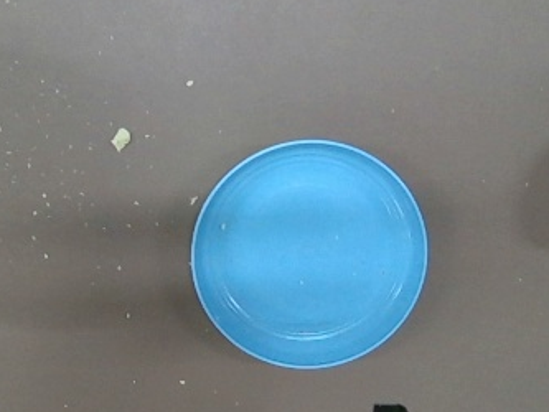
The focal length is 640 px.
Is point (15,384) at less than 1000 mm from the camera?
yes

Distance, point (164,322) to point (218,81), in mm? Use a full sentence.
The distance of point (164,322) from point (218,81) is about 218 mm.

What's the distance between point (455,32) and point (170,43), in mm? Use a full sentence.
The real-world distance between point (455,32) and point (170,43) is approximately 238 mm.

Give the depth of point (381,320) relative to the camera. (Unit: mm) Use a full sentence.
As far as I can tell, point (381,320) is 568 mm from the camera.

